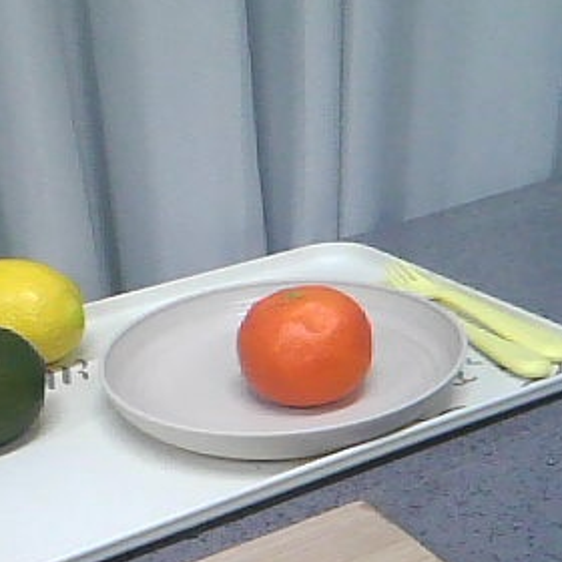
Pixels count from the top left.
- Does the orange @ [304, 342] surpass 4 cm in width?
- yes
